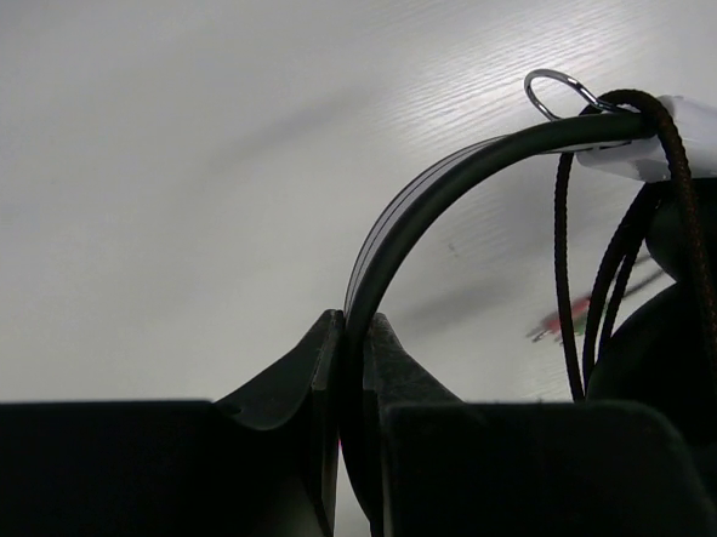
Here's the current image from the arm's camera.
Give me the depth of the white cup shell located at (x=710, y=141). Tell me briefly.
From the lens, the white cup shell located at (x=710, y=141) is about 12 centimeters away.
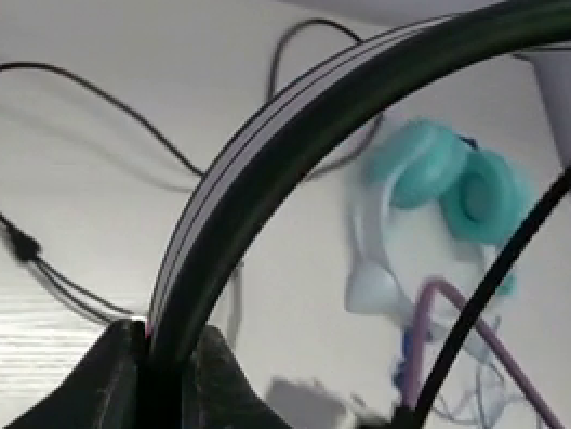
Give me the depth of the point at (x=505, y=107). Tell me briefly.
From the lens, the point at (x=505, y=107) is about 97 centimeters away.
